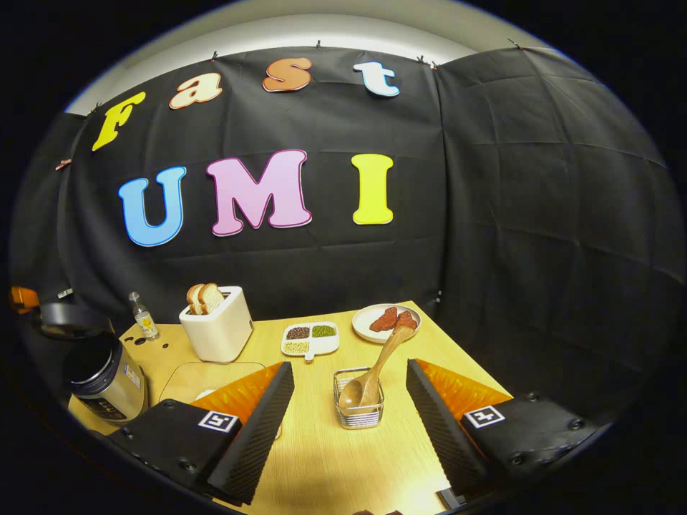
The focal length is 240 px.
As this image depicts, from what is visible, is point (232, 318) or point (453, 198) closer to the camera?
point (232, 318)

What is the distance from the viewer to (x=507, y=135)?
64.6 centimetres

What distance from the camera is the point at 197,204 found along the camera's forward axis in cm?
67.5

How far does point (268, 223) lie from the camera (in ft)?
2.545

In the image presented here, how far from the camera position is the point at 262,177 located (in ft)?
2.400

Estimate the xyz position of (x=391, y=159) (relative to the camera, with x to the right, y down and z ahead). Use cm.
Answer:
(20.1, -46.6, 87.3)

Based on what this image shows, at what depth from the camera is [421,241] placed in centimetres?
98.6

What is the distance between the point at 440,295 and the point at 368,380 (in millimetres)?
883

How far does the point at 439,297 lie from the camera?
3.584 ft

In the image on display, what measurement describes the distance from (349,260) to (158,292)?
0.793 meters

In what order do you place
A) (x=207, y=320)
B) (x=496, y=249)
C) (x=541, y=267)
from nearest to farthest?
(x=207, y=320) < (x=541, y=267) < (x=496, y=249)

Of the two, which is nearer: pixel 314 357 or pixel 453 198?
pixel 314 357

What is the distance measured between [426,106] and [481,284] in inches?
40.36

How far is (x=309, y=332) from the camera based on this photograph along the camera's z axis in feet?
2.087

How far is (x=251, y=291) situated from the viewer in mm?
802

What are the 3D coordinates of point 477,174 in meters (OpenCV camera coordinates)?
(0.588, -0.418, 0.829)

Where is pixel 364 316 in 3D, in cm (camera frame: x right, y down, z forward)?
(6.6, 21.1, 70.2)

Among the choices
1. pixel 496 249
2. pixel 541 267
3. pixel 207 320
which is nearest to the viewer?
pixel 207 320

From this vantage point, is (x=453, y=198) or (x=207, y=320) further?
(x=453, y=198)

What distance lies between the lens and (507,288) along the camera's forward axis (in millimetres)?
751

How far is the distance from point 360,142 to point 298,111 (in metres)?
0.293

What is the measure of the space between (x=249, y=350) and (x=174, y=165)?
0.762 metres

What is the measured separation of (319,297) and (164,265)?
63.3 centimetres
